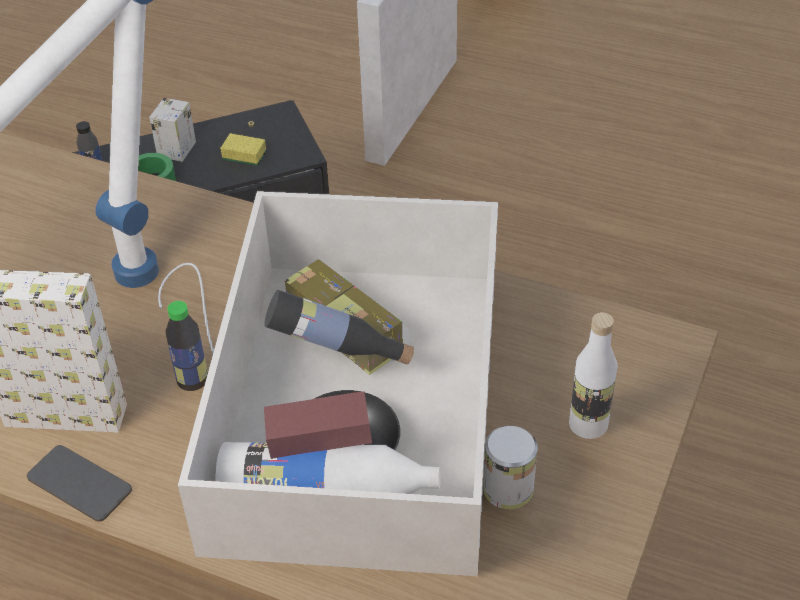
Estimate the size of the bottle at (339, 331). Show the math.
Physical span ≈ 23.7 cm
Opposite edges: (268, 307), (412, 356)
Span in the image = √((412 − 268)² + (356 − 307)²) = 152 px
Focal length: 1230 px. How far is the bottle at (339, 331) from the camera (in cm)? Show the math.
Distance = focal length × physical span ÷ span in the image = 1230 × 23.7 ÷ 152 = 191.8 cm
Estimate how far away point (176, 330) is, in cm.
187.4
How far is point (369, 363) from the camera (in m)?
1.949
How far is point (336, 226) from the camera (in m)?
2.069
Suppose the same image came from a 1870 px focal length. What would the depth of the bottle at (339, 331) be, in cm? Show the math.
Distance = focal length × physical span ÷ span in the image = 1870 × 23.7 ÷ 152 = 291.6 cm
